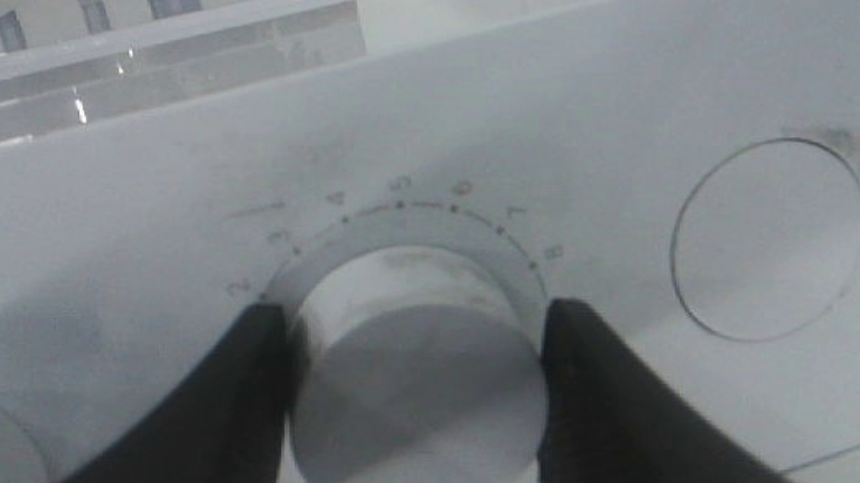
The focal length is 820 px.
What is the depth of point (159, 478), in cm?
7.4
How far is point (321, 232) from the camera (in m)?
0.122
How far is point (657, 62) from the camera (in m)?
0.126
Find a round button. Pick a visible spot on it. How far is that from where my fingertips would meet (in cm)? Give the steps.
Where the fingertips would meet: pixel (408, 369), depth ≈ 12.0 cm
Round button: pixel (771, 240), depth ≈ 13.8 cm
Forward = object depth - fingertip depth = 13.8 - 12.0 = 1.8 cm
Right of the fingertips ≈ 6.0 cm
Down from the fingertips ≈ -1.7 cm
Total distance = sqrt(forward^2 + right^2 + down^2) = sqrt(1.8^2 + 6.0^2 + (-1.7)^2) = 6.5 cm
